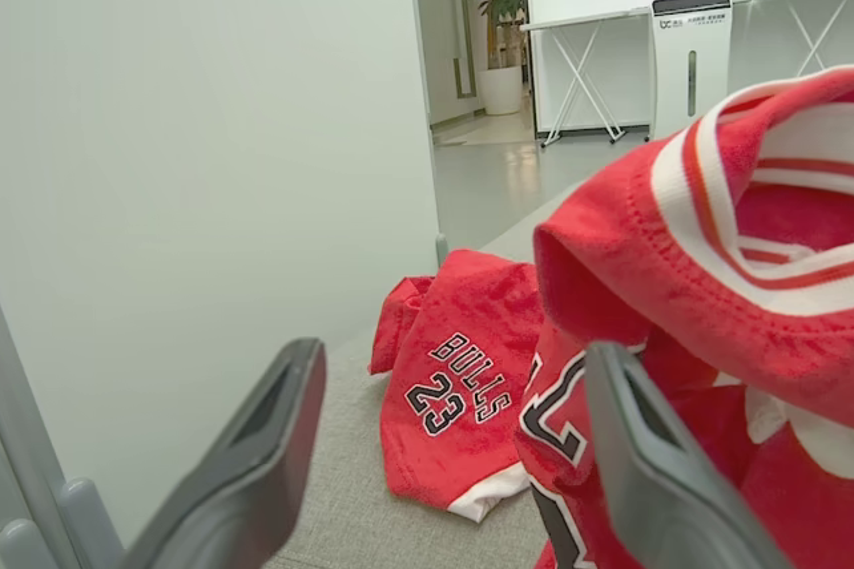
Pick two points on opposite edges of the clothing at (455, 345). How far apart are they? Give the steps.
Physical span: about 16.8 cm
Edges: (440, 509), (464, 250)
Apparent span = sqrt((464 - 440)^2 + (509 - 250)^2) = 260 px
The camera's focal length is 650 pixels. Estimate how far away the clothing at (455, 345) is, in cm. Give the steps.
Depth = focal length * physical span / apparent span = 650 * 16.8 / 260 = 42.0 cm
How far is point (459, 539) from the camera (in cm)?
36.6
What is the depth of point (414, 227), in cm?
133.1
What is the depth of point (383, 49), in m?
1.175
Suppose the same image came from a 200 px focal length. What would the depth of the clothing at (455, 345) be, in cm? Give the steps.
Depth = focal length * physical span / apparent span = 200 * 16.8 / 260 = 12.9 cm
